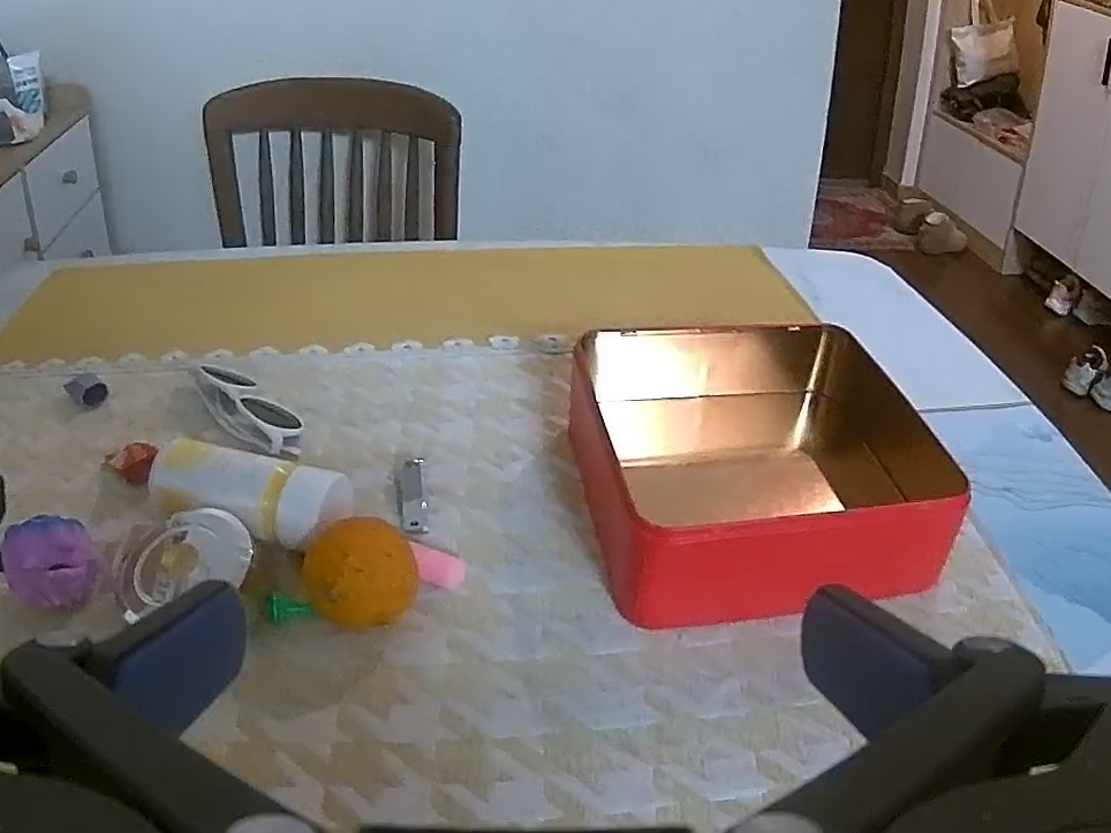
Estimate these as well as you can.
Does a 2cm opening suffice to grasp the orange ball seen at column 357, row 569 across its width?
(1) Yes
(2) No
(2) No

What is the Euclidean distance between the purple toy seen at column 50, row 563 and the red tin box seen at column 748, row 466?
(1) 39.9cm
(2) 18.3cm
(1) 39.9cm

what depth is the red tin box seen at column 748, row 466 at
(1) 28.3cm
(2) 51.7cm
(2) 51.7cm

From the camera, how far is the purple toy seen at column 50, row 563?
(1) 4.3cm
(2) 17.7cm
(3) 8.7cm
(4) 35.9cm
(4) 35.9cm

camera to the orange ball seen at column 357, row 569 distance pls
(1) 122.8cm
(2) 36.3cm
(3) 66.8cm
(2) 36.3cm

